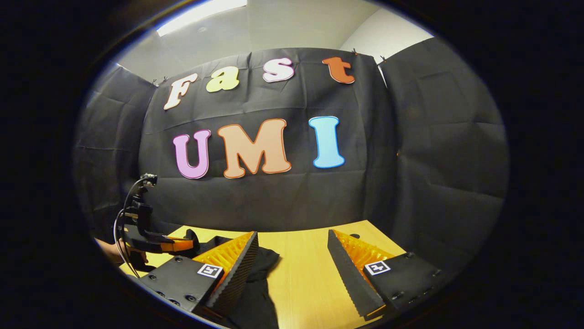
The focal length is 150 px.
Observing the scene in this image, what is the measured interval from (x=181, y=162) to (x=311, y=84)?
0.923 meters

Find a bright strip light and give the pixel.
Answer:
(200,16)

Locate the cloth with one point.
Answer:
(438, 151)

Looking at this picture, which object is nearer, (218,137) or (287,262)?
(287,262)

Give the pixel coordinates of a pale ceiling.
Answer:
(283,23)

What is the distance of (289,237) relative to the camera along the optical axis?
0.679 meters

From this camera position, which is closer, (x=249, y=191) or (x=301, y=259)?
(x=301, y=259)

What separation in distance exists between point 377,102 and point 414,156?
1.400 ft

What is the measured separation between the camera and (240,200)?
0.765m

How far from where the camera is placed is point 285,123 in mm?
724

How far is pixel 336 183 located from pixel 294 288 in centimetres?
59.6

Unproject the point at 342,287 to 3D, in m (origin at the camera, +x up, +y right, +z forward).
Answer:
(-0.366, 0.160, 0.309)

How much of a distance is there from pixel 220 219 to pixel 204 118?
0.675m

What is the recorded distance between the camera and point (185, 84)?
673mm

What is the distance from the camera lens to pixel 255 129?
2.375ft

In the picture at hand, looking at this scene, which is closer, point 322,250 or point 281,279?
point 281,279

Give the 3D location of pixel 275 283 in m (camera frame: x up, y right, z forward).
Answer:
(-0.376, -0.041, 0.362)

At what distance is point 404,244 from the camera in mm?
705

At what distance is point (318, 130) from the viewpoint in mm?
731

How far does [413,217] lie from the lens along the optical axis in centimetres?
64.8
